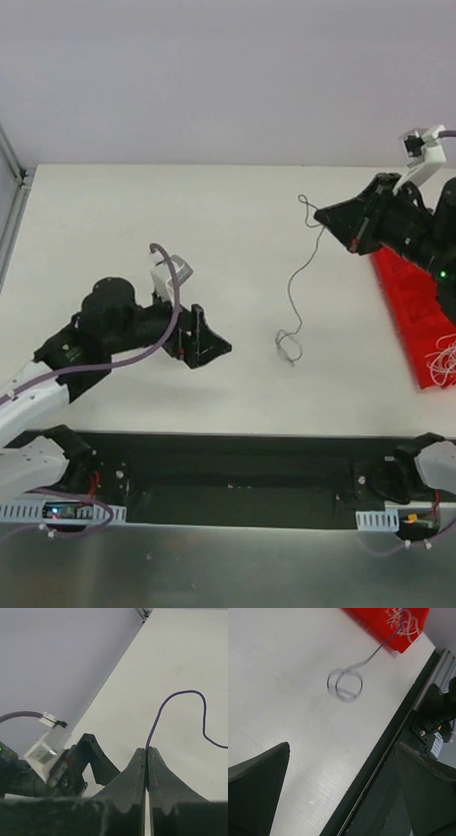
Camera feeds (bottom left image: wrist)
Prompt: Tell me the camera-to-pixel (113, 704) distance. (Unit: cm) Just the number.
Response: 82.6

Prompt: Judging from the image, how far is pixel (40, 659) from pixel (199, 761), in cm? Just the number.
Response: 57.7

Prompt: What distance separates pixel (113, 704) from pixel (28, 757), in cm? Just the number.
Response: 51.6

